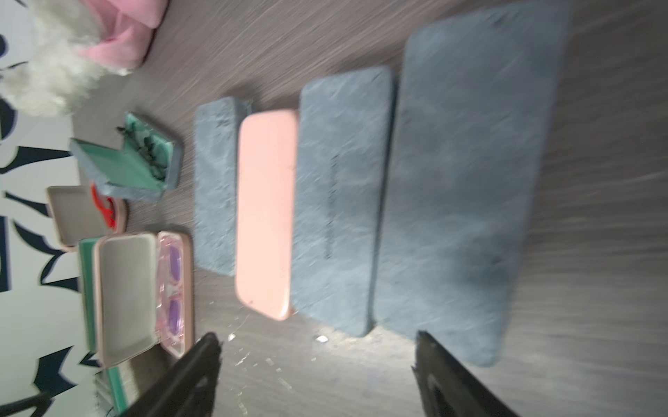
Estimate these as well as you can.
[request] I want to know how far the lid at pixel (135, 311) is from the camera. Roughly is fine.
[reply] approx. 35 cm
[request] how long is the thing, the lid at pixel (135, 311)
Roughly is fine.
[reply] approx. 17 cm
